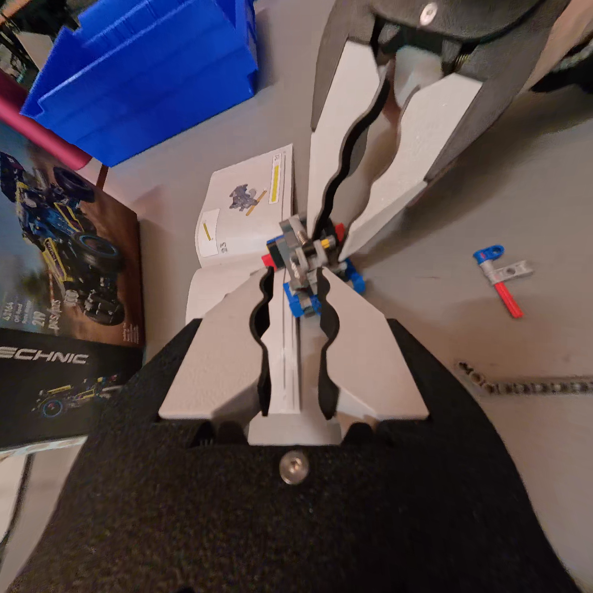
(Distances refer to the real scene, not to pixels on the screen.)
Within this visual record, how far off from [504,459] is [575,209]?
19.4 centimetres

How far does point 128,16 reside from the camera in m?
0.376

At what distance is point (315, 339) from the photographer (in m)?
0.192

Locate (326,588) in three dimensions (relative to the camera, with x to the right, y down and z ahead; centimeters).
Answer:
(0.4, 4.3, 3.7)

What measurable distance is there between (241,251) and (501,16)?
20.5 centimetres

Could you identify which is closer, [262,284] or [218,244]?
[262,284]

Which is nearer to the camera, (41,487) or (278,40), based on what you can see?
(41,487)

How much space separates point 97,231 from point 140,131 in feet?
0.641

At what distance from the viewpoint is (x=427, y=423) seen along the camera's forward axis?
2.44 inches

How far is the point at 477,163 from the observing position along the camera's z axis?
0.635ft

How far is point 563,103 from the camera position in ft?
0.608

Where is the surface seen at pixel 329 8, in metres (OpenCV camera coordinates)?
(0.044, -0.393, 0.339)

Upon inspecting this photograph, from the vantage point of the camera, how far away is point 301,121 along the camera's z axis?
0.281 meters

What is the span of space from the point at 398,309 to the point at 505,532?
0.142 m

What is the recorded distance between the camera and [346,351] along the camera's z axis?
0.270ft

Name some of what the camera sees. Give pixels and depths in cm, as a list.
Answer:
- open instruction booklet [244,208]: 24.8 cm
- long dark beam [529,385]: 13.4 cm
- printed toy box [64,256]: 20.9 cm
- blue bin [144,70]: 28.4 cm

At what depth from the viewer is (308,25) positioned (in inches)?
13.48

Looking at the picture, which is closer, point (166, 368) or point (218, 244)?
point (166, 368)
